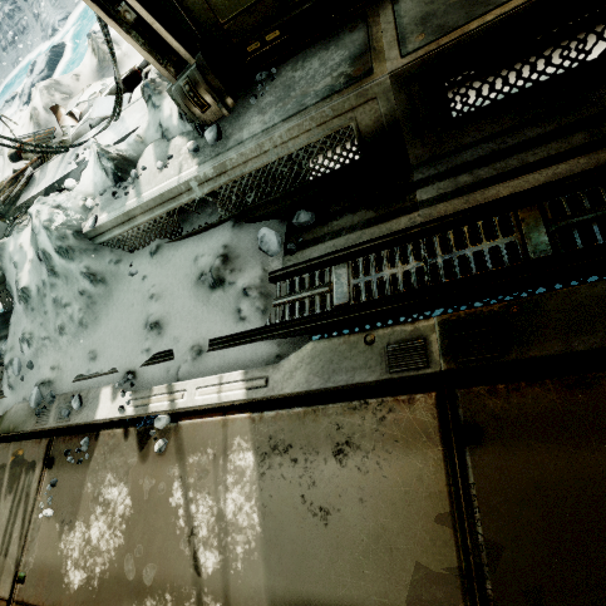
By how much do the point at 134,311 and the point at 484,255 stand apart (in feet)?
9.69

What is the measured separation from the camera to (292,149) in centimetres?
315

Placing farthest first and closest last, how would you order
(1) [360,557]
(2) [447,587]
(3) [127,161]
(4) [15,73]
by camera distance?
1. (4) [15,73]
2. (3) [127,161]
3. (1) [360,557]
4. (2) [447,587]

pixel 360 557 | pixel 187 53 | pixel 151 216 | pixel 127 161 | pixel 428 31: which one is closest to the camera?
pixel 360 557

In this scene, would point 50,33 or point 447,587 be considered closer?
point 447,587

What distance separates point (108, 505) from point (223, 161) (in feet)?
9.53

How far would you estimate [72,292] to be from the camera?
13.2 feet

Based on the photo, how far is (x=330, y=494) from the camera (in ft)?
7.19

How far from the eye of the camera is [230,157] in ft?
10.9

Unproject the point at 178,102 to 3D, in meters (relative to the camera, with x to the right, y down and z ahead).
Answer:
(-1.08, -1.70, 3.53)

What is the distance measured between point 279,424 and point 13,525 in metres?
2.94

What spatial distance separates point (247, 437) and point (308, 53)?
9.81 feet

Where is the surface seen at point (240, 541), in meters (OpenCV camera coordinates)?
(-0.39, 1.46, 2.30)

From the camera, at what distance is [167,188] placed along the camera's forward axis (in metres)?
3.60

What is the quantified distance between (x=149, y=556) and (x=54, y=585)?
105cm

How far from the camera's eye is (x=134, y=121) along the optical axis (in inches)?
180

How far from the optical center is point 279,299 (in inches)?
117

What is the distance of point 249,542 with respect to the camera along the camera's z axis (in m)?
2.28

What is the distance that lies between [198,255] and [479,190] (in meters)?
2.19

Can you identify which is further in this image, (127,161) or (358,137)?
(127,161)

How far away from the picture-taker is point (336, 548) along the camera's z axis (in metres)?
2.05

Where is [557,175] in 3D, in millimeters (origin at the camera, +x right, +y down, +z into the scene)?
(1402, -696, 2440)

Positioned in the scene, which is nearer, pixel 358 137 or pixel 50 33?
pixel 358 137
